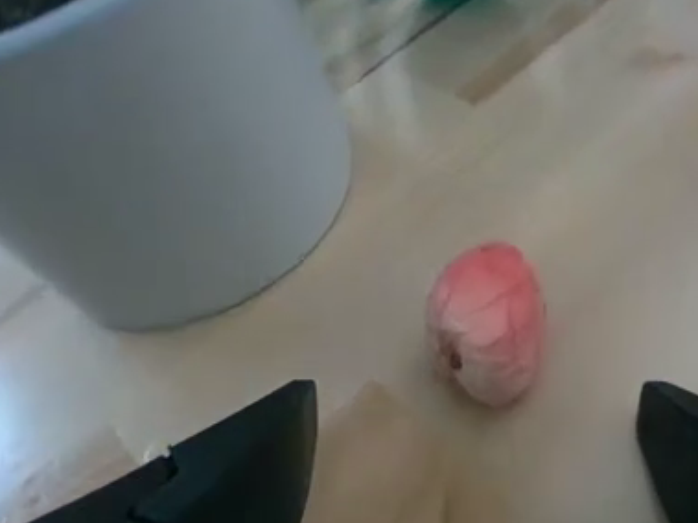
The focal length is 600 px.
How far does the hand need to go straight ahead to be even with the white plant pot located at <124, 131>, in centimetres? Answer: approx. 1.8 cm
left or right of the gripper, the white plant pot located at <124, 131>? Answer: left
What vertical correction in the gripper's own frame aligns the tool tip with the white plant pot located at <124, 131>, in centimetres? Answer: 4.8 cm up
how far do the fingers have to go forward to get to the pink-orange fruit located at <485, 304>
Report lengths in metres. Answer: approx. 0.009 m
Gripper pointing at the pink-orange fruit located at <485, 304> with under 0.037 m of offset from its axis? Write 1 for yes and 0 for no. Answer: 1
